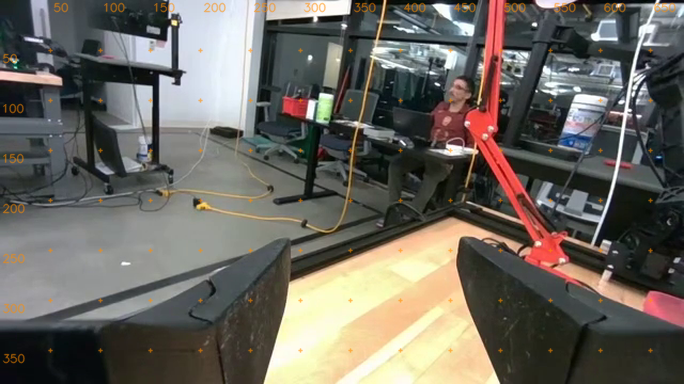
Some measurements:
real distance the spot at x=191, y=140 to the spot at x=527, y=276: 4.78 m
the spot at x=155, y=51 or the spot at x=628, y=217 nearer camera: The spot at x=628, y=217
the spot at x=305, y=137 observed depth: 3.60 m
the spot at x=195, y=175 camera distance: 3.17 m
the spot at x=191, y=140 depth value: 4.36 m
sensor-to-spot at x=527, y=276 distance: 0.08 m
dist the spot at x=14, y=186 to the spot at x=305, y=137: 2.28 m
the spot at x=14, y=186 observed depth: 2.20 m
